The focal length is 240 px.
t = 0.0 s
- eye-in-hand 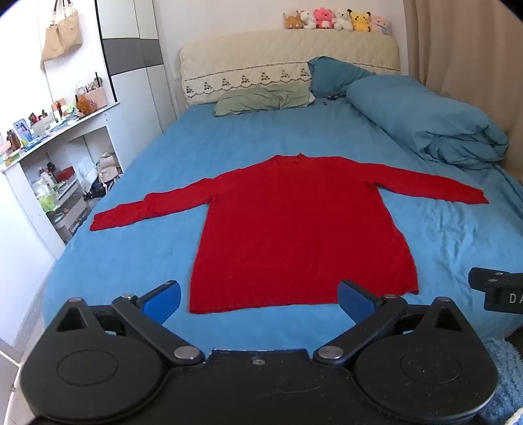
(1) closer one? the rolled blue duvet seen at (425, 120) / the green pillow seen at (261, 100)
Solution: the rolled blue duvet
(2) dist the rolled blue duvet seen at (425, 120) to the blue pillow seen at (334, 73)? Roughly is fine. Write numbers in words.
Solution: one hundred five centimetres
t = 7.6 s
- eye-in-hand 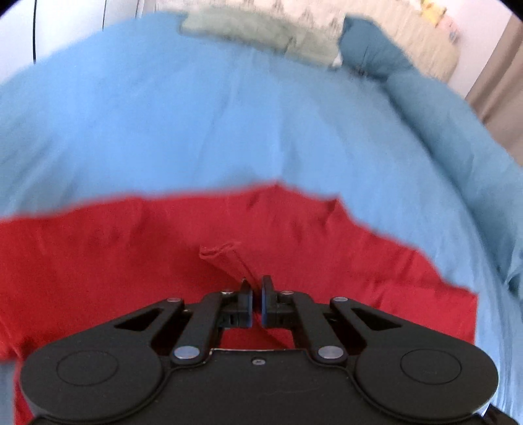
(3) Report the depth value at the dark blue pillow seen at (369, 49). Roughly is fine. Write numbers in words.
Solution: eighty-five centimetres
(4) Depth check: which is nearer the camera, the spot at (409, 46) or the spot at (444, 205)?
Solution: the spot at (444, 205)
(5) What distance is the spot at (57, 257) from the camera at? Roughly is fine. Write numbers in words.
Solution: fifteen centimetres
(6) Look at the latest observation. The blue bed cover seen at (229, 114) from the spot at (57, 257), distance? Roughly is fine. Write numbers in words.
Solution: thirty centimetres
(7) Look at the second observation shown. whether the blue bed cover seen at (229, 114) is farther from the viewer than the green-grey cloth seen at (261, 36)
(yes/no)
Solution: no
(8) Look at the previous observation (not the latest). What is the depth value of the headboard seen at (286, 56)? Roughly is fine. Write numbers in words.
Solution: one hundred forty-eight centimetres
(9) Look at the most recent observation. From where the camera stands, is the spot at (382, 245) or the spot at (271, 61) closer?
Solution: the spot at (382, 245)
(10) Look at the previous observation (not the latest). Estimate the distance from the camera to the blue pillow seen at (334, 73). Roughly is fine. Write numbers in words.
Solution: one hundred forty-one centimetres
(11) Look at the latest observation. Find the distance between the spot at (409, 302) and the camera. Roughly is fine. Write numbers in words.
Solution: twenty-one centimetres
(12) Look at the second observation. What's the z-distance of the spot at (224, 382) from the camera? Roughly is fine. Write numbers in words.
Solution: five centimetres
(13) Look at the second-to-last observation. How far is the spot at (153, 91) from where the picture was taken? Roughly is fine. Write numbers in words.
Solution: one hundred forty-seven centimetres
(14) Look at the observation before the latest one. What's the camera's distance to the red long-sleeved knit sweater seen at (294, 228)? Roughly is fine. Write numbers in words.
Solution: fifty-one centimetres
